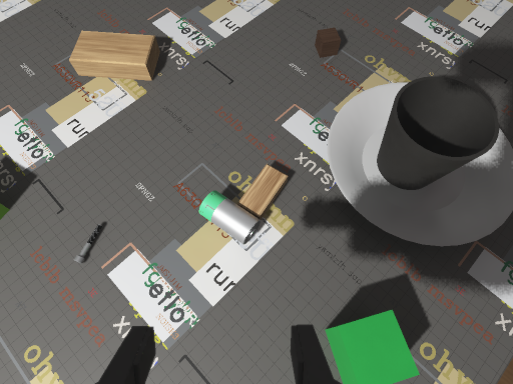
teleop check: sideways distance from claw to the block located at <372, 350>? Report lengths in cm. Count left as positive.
-9.3
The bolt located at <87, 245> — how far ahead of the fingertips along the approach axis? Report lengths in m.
0.159
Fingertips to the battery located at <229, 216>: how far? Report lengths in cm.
15.4
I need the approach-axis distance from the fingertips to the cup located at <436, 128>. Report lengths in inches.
7.8
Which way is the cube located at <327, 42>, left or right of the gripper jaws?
right
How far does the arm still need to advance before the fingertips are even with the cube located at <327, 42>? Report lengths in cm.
29.3
